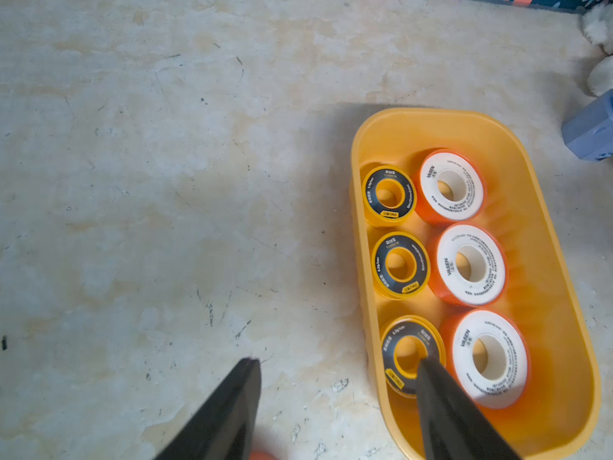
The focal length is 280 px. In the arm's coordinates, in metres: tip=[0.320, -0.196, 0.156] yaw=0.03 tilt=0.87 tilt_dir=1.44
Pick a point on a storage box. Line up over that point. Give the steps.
Storage box: pixel (554, 308)
Where the gripper would land: (312, 349)
Offset right in the image ≈ 0.182 m
Offset up in the image ≈ 0.027 m
Image right, in the arm's axes = (cos(yaw), sin(yaw)) = (cos(0.03), sin(0.03)) = (1.000, 0.030)
Image up, in the arm's axes = (-sin(yaw), cos(yaw)) = (-0.030, 1.000)
Move = offset right * image right + offset up * image up = 0.182 * (1.000, 0.030) + 0.027 * (-0.030, 1.000) = (0.181, 0.032) m
Target = tip + move = (0.320, -0.196) + (0.181, 0.032) = (0.501, -0.164) m
Distance to move = sqrt(0.181^2 + 0.032^2) = 0.184 m
Lined up before the move (within 0.02 m)? 0.184 >= 0.02, so no
